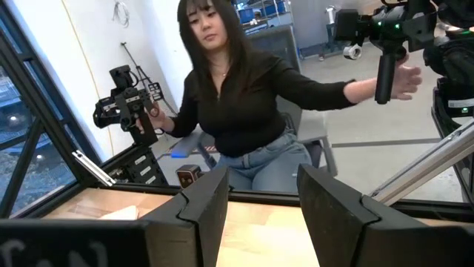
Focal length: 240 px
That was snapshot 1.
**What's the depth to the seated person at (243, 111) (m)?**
0.712 meters.

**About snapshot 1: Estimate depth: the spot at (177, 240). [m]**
0.045 meters.

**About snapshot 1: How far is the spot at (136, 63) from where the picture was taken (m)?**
2.386 meters.

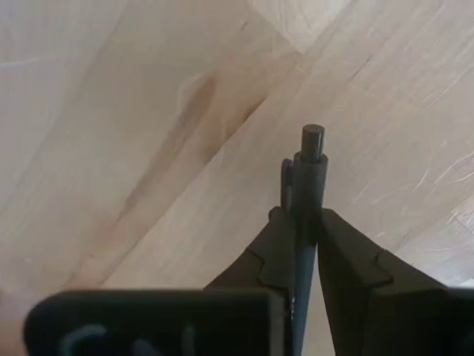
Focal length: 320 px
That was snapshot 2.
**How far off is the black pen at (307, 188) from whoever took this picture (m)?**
0.093 meters.

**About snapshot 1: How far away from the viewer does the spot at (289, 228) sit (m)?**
0.337 meters.

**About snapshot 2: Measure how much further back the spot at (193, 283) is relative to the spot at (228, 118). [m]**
0.038 meters.

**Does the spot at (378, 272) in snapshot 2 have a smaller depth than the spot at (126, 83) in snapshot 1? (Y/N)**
Y.

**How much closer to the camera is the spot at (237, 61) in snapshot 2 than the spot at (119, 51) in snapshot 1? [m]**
2.155 meters.

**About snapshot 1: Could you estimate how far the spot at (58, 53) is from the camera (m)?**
1.900 meters.

